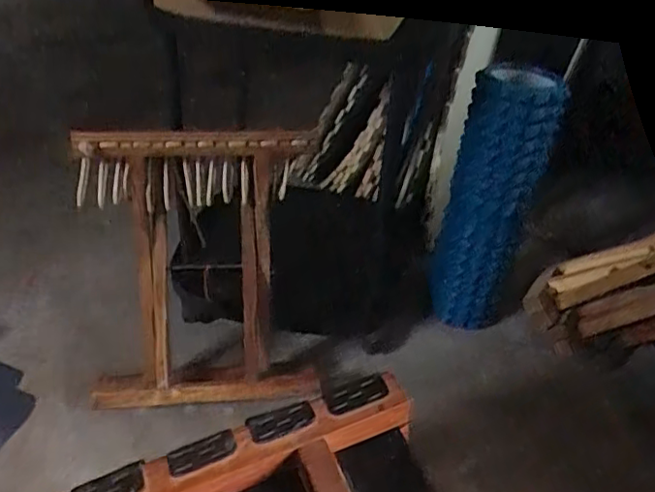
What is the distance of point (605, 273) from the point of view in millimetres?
1049

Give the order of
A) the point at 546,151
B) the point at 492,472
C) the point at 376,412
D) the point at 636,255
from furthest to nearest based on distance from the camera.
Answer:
1. the point at 636,255
2. the point at 546,151
3. the point at 492,472
4. the point at 376,412

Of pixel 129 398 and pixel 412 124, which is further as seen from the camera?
pixel 412 124

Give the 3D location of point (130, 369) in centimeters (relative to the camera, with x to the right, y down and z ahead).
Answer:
(-32.7, 20.5, 100.7)

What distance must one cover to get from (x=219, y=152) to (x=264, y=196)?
89mm

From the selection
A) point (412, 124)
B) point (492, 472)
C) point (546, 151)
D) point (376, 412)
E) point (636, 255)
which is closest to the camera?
point (376, 412)

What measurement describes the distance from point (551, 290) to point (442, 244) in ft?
0.727

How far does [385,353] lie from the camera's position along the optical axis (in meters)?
1.019

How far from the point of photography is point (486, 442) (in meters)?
0.895

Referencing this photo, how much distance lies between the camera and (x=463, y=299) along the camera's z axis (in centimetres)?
108.5

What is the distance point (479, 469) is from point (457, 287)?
12.39 inches

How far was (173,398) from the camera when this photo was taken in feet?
2.867

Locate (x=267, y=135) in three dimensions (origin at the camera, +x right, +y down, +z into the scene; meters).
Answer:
(-0.083, -0.154, 0.845)

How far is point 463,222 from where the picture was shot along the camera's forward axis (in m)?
1.001

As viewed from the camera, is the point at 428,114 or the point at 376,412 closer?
the point at 376,412

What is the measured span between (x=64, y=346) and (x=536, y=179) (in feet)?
2.695

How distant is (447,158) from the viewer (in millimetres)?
1214

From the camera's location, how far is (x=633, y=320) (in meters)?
1.016

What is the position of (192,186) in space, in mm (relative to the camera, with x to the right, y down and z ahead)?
(-194, -86, 872)

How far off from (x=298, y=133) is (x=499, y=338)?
0.520 m

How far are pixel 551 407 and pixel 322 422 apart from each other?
0.665 metres

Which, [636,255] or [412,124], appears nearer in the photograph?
[636,255]

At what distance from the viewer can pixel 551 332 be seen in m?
1.049
